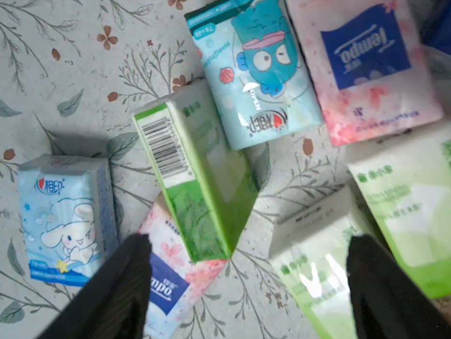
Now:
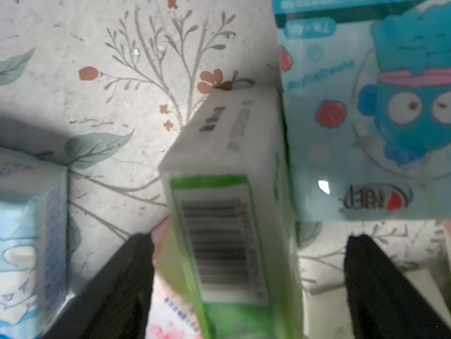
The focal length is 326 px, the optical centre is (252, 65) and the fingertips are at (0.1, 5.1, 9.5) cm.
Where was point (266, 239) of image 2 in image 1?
[185, 138]
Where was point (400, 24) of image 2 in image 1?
[244, 16]
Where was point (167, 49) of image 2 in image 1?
[152, 70]
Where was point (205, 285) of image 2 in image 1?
[164, 175]
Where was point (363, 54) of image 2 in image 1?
[232, 36]
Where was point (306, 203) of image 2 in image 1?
[231, 136]
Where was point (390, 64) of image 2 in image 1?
[246, 38]
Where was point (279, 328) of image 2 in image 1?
[205, 191]
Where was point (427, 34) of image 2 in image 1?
[259, 17]
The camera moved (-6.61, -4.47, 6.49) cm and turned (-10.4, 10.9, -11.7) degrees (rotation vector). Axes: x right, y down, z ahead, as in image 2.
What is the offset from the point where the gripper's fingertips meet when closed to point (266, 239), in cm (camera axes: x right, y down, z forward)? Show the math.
Same point in image 1: (185, 138)
Lens distortion: small
Corrected for the turn = (185, 138) rotated by (10.4, -10.9, 11.7) degrees = (111, 58)
Parallax in y = 58 - 239 = -181 px
Pixels from centre = 58 - 65 = -7 px
Depth = (focal length * move down - pixels from centre * move ahead) / parallax = (326 * (-4.47) - (-7) * 6.49) / (-181) = (-1457.22 - (-45.43)) / (-181) = -1411.79 / (-181) = 7.8 cm
Right of the camera ~ 0.3 cm
Down from the camera ~ 3.9 cm
From the fingertips = (right, down, depth) - fingertips = (0.3, 3.9, 7.8) - (0.1, 5.1, 9.5) = (0.2, -1.2, -1.7) cm
Between the fingers? no
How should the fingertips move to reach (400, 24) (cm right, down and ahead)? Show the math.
Same point in image 1: (244, 16)
Lens distortion: small
Corrected for the turn = (244, 16) rotated by (10.4, -10.9, 11.7) degrees = (197, -56)
Parallax in x = 197 - 400 = -203 px
Pixels from centre = 197 - 252 = -55 px
Depth = (focal length * move right - pixels from centre * move ahead) / parallax = (326 * (-6.61) - (-55) * 6.49) / (-203) = (-2154.86 - (-356.95)) / (-203) = -1797.91 / (-203) = 8.9 cm
Right of the camera = (x - centre x) * depth / focal length = (400 - 252) * 8.9 / 326 = 4.0 cm
Down from the camera = (y - centre y) * depth / focal length = (24 - 65) * 8.9 / 326 = -1.1 cm
From the fingertips = (right, down, depth) - fingertips = (4.0, -1.1, 8.9) - (0.1, 5.1, 9.5) = (3.9, -6.2, -0.6) cm
Between the fingers? no
